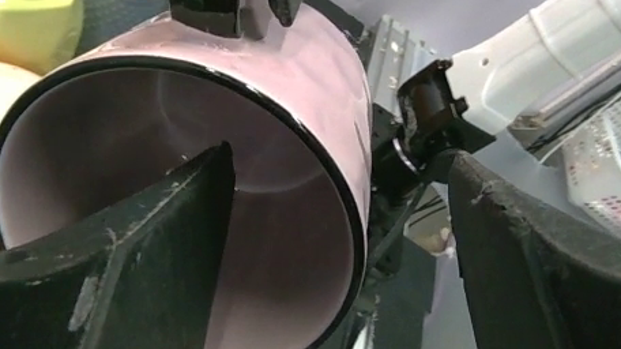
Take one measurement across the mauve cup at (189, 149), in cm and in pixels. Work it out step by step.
Real size: about 7.7 cm
Endpoints: (62, 67), (364, 262)
Apparent size = sqrt((364 - 62)^2 + (262 - 67)^2) = 359 px
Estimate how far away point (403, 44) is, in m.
0.766
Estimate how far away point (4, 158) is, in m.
0.115
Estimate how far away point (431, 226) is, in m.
0.572
